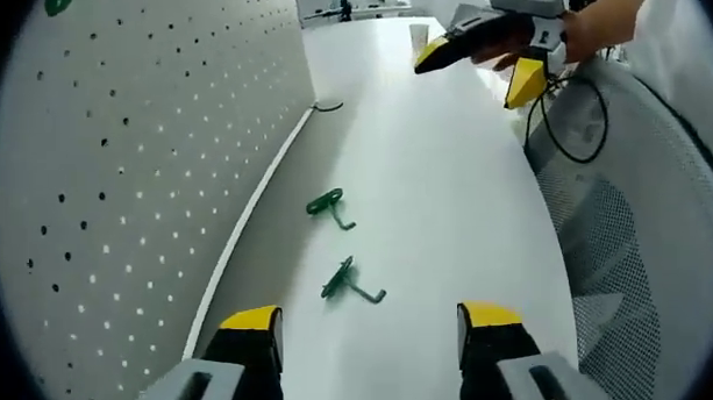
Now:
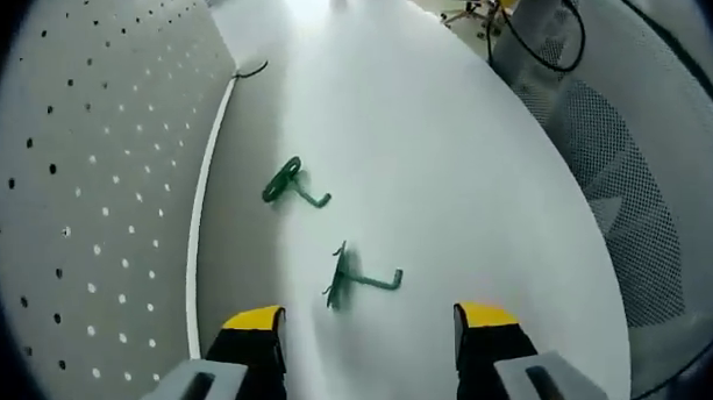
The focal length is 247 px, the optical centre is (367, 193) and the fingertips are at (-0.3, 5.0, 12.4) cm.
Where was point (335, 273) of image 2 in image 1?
[336, 276]
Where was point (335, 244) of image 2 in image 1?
[346, 258]
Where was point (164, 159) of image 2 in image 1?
[227, 170]
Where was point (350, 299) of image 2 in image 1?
[340, 301]
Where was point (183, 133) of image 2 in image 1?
[249, 152]
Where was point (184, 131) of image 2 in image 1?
[251, 151]
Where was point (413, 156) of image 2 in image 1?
[429, 211]
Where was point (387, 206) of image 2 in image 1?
[395, 242]
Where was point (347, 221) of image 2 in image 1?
[362, 244]
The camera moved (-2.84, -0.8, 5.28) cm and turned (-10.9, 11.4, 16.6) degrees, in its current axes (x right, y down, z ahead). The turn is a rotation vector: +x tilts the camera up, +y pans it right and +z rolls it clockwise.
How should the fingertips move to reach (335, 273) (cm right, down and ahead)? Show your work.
Match in image 1: (336, 276)
Lens distortion: too large to triangulate
Depth by eye ≈ 15.5 cm
Right of the camera ≈ -2.1 cm
Down from the camera ≈ 5.3 cm
From the fingertips = (right, down, depth) - fingertips = (-2.1, 5.3, 15.5) - (-0.3, 5.0, 12.4) = (-1.8, 0.3, 3.1) cm
Between the fingers? no
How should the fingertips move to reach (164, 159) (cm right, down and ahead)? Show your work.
Match in image 1: (227, 170)
Lens distortion: too large to triangulate
Depth by eye ≈ 16.0 cm
Right of the camera ≈ -17.8 cm
Down from the camera ≈ -2.9 cm
From the fingertips = (right, down, depth) - fingertips = (-17.8, -2.9, 16.0) - (-0.3, 5.0, 12.4) = (-17.5, -7.9, 3.6) cm
Between the fingers? no
